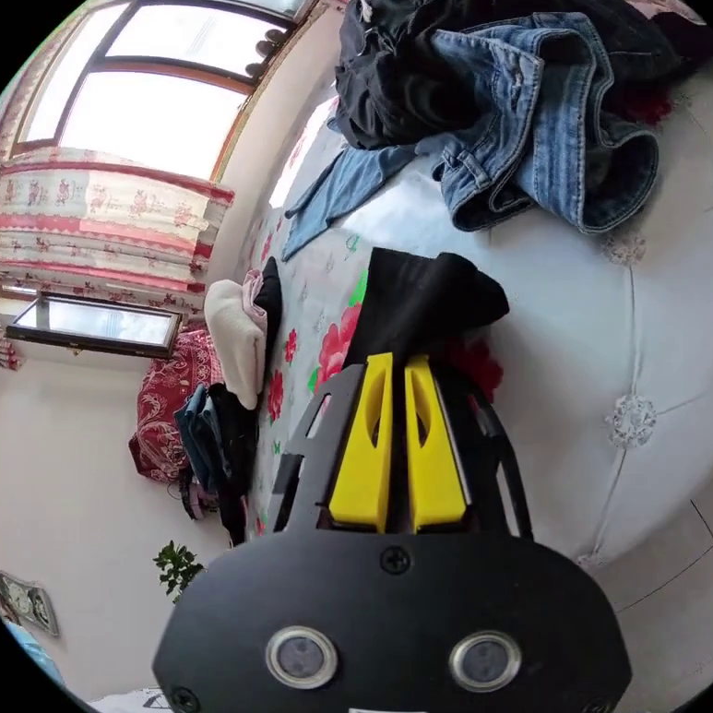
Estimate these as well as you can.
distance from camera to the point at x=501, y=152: 14.3 centimeters
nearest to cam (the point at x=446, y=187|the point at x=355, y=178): The point at x=446, y=187
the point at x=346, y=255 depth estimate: 42.1 centimeters
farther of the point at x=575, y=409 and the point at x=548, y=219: The point at x=548, y=219
